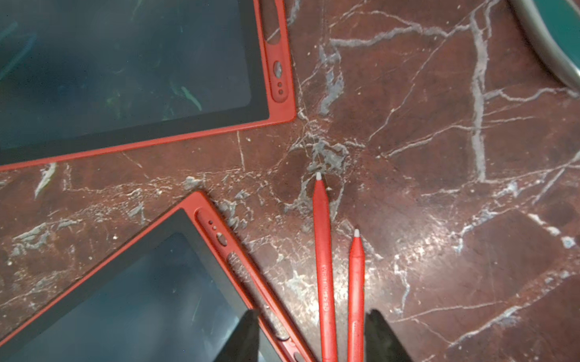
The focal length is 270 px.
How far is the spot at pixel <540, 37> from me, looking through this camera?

12.0 centimetres

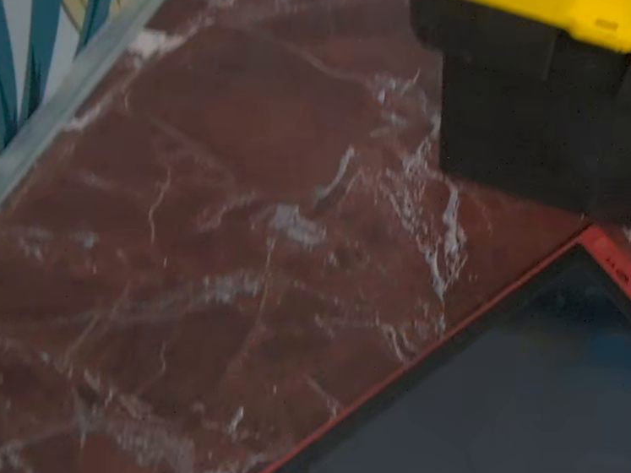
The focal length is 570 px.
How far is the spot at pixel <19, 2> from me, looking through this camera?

41.4 centimetres

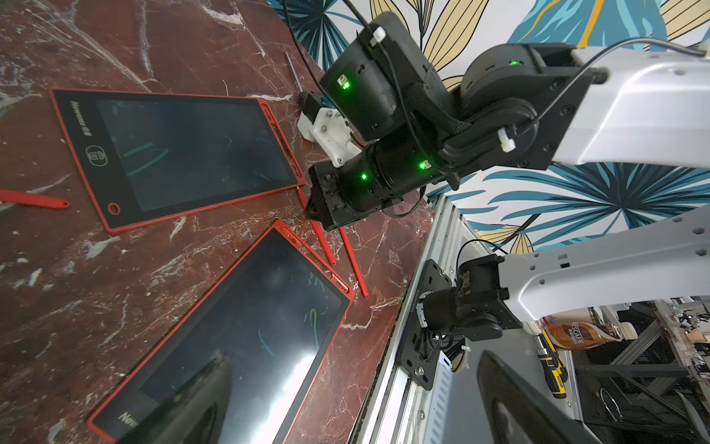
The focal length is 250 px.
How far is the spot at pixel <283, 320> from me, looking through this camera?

28.0 centimetres

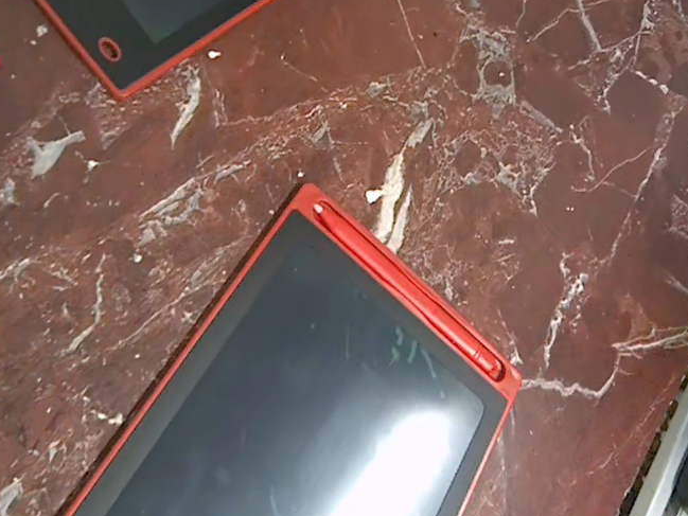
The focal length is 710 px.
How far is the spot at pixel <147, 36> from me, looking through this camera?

31.5 centimetres

